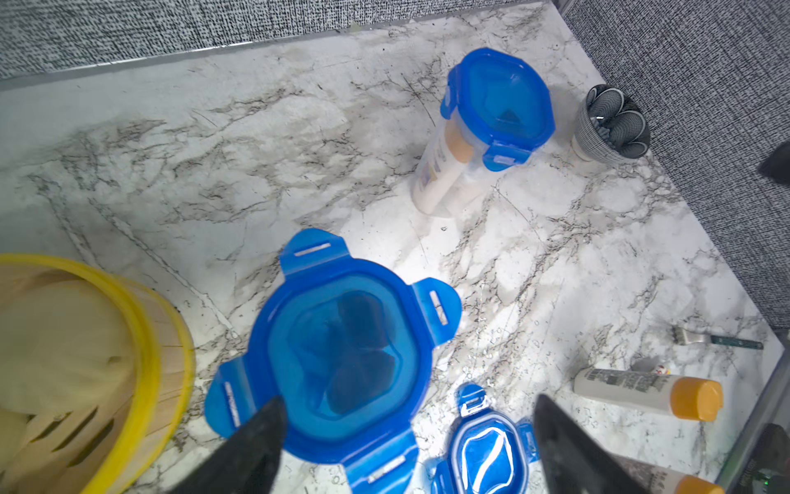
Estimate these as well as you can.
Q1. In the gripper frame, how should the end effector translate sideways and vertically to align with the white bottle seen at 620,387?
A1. Aligning the claw with the white bottle seen at 620,387 in the gripper frame takes 213 millimeters to the right and 146 millimeters down.

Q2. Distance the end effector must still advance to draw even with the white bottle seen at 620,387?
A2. Counting only the direction the gripper points, the white bottle seen at 620,387 is ahead of the jaw tips by 123 millimeters.

